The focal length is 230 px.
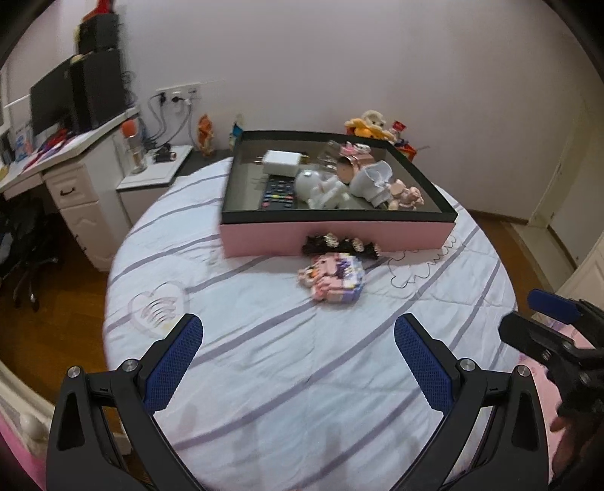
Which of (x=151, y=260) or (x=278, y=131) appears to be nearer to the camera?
(x=151, y=260)

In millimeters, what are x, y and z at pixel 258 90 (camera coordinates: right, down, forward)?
(-183, -771, 942)

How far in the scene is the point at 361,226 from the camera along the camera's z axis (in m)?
0.233

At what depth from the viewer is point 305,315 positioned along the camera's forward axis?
201mm

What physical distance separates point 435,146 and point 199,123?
4.576 ft

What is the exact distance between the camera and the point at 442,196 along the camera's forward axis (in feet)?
0.873

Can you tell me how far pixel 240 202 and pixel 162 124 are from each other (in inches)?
43.47

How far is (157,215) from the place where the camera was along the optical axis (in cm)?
27.5

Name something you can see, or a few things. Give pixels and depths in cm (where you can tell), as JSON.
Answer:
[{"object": "white striped bedcover", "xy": [264, 358], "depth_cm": 17.0}, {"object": "black flower hair clip", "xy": [342, 243], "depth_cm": 23.4}, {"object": "white charger", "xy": [281, 162], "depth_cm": 30.9}, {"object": "monitor", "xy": [51, 102]}, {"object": "remote", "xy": [278, 192], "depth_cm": 30.3}, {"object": "pink block toy", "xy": [334, 279], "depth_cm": 21.0}]

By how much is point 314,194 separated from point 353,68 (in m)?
1.061

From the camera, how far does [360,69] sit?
2.894ft

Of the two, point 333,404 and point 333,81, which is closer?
point 333,404

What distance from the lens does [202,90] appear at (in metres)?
0.891

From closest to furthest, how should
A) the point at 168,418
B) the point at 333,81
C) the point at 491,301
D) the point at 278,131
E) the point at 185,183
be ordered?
the point at 168,418 → the point at 491,301 → the point at 185,183 → the point at 278,131 → the point at 333,81

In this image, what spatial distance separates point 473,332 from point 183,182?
17.88 inches

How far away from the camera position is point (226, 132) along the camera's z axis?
42.55 inches

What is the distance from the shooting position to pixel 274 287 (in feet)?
0.717

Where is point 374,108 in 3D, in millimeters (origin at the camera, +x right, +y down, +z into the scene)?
(423, -753, 1041)
